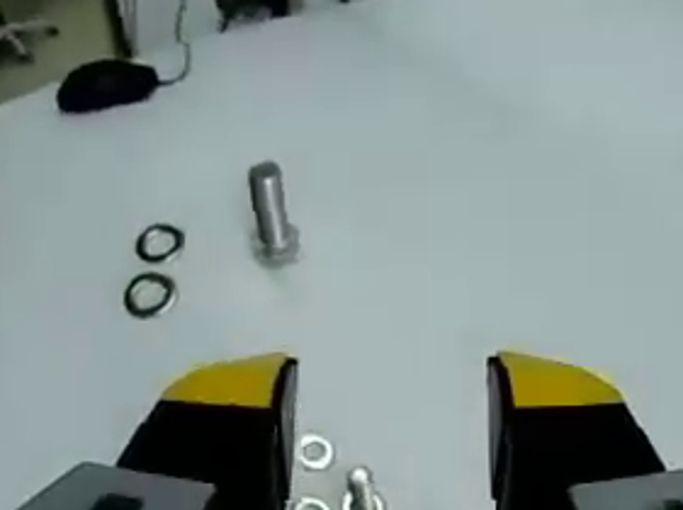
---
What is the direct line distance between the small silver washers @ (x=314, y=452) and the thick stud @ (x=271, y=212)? roughly 13.8 centimeters
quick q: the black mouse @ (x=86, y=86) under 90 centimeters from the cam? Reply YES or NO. YES
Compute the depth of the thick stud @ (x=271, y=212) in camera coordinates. roughly 29.7 centimeters
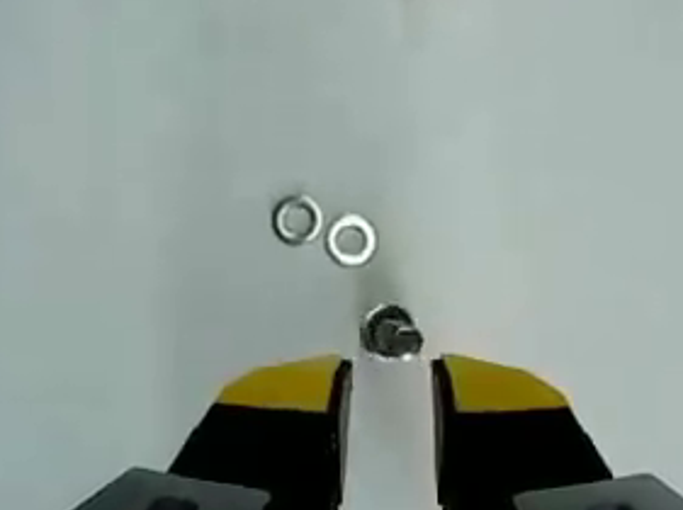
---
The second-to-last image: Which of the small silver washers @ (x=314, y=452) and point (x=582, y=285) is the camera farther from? point (x=582, y=285)
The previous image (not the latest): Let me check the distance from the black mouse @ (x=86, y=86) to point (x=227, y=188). roughly 21.1 centimeters
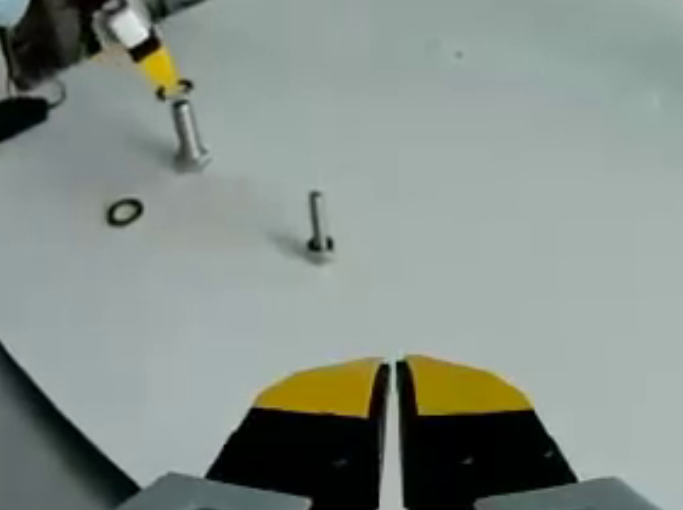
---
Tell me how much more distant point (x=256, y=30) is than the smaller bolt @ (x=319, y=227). roughly 33.5 centimeters
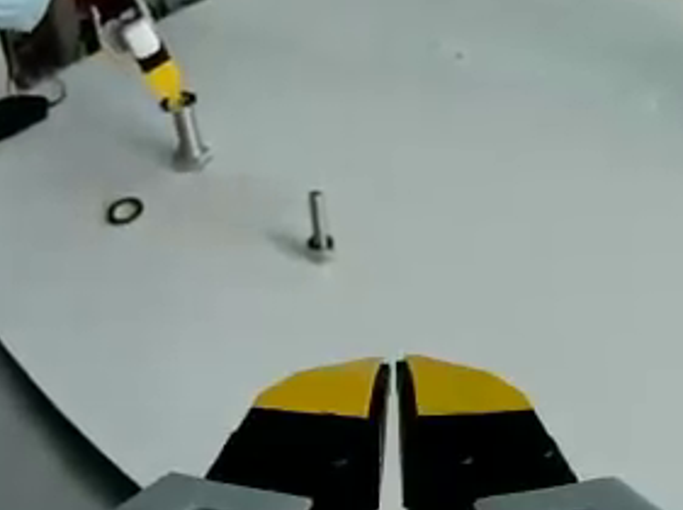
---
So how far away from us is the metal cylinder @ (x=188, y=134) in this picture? roughly 44.4 centimeters
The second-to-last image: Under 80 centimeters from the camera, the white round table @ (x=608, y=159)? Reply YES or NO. YES
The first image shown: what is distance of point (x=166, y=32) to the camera roughly 187.2 centimeters
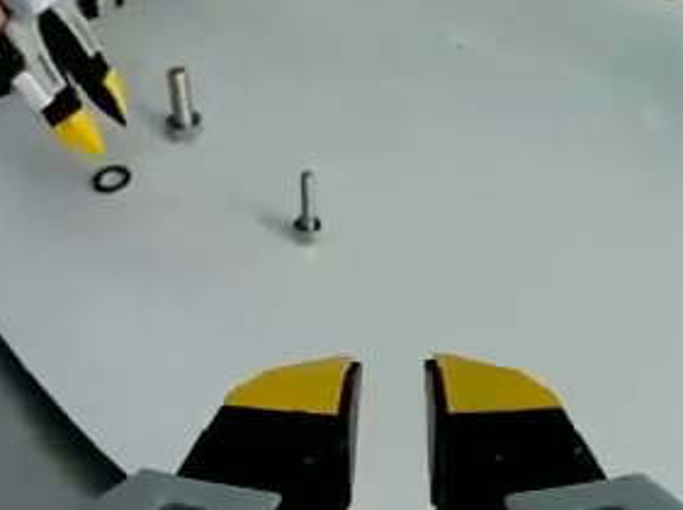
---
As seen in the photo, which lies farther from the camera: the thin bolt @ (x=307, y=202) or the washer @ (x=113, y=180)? the washer
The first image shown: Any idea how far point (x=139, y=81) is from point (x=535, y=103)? roughly 38.5 centimeters
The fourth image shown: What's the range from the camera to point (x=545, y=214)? roughly 40.3 centimeters
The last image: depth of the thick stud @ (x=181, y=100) roughly 42.7 centimeters
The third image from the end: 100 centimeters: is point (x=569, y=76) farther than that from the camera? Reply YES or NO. NO
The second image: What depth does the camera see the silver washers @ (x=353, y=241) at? roughly 19.4 centimeters
